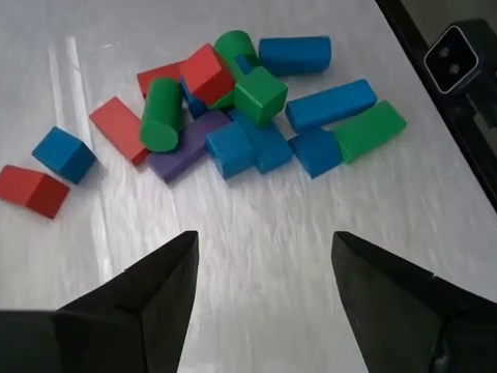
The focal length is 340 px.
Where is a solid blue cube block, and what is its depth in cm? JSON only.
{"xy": [340, 103], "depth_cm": 28.5}
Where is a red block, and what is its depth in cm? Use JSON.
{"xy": [25, 187], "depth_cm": 25.9}
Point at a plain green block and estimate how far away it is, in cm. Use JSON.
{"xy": [368, 130], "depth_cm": 27.5}
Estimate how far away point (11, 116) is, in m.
0.31
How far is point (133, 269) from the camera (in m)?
0.08
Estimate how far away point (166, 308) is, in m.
0.08
